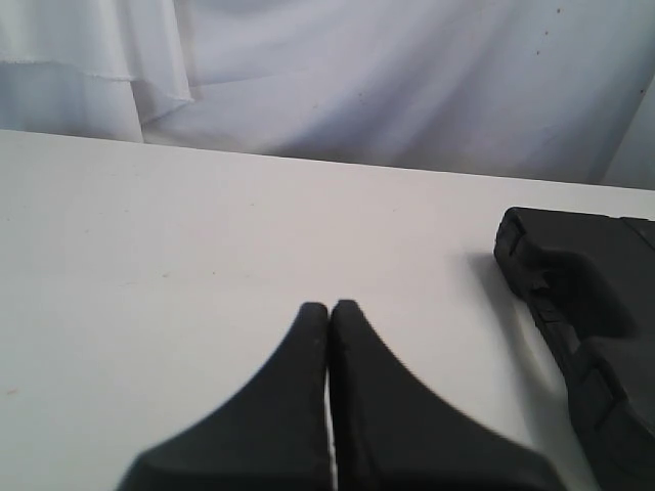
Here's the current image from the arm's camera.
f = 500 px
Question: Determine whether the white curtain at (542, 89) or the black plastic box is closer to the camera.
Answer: The black plastic box.

